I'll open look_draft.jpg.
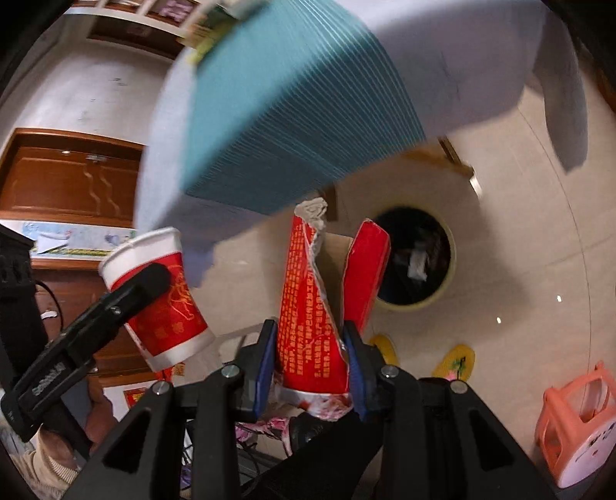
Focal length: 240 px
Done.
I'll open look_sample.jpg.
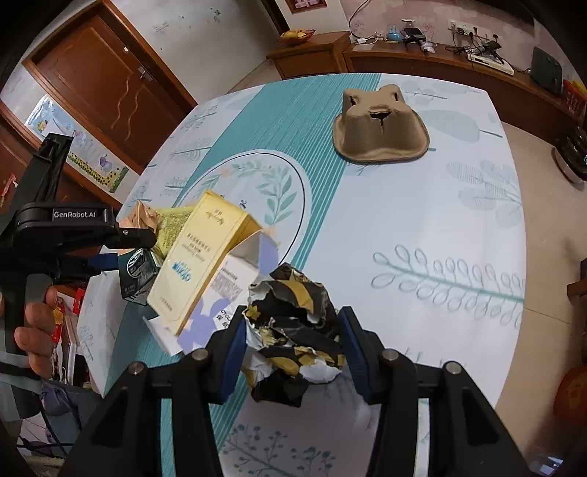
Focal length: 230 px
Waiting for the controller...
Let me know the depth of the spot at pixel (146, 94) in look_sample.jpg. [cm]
about 133.3 centimeters
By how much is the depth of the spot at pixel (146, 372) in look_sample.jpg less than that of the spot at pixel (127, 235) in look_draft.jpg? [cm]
138.7 centimeters
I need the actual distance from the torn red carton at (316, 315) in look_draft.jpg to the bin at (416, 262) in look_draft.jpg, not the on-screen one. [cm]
about 62.0 centimeters
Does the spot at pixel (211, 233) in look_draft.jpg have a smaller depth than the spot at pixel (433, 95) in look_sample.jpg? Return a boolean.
false
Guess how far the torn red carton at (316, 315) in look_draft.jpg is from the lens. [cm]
about 9.8 centimeters
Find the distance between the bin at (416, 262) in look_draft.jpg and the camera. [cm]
about 63.5 centimeters
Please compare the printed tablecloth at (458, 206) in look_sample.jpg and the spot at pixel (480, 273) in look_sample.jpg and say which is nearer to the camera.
the spot at pixel (480, 273) in look_sample.jpg
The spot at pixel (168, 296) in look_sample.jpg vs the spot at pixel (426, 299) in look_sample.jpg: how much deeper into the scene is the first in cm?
about 2.2 centimeters
